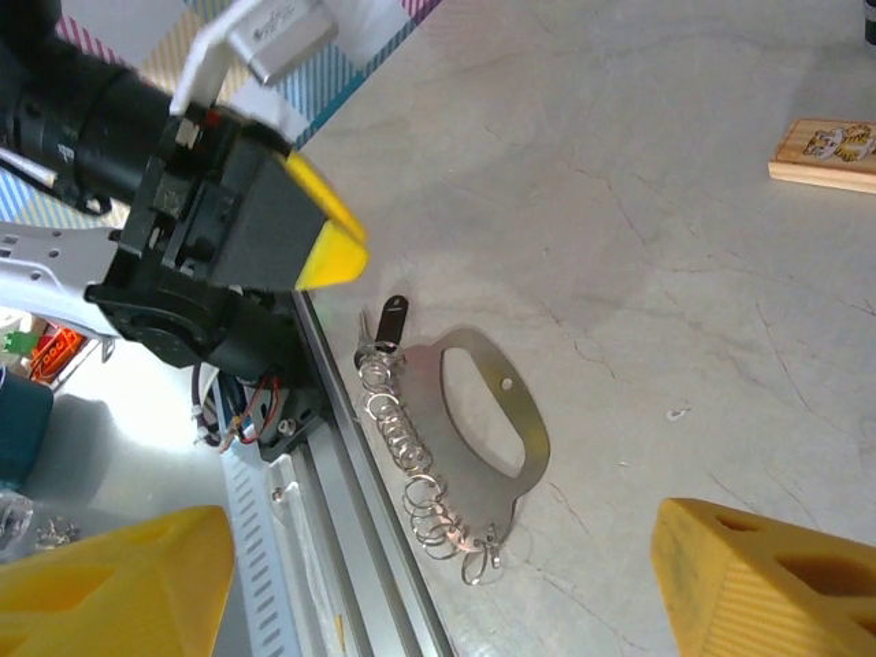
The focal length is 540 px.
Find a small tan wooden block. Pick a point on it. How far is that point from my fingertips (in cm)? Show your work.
Where the fingertips would meet: pixel (440, 533), depth ≈ 9.3 cm
Small tan wooden block: pixel (828, 153), depth ≈ 25.9 cm
Forward = object depth − fingertip depth = 25.9 − 9.3 = 16.6 cm
Right of the fingertips ≈ 19.1 cm
Down from the fingertips ≈ -12.1 cm
Distance = √(forward² + right² + down²) = √(16.6² + 19.1² + (-12.1)²) = 28.0 cm
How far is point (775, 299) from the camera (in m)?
0.259
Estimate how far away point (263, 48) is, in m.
0.222
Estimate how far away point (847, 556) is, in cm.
6.9
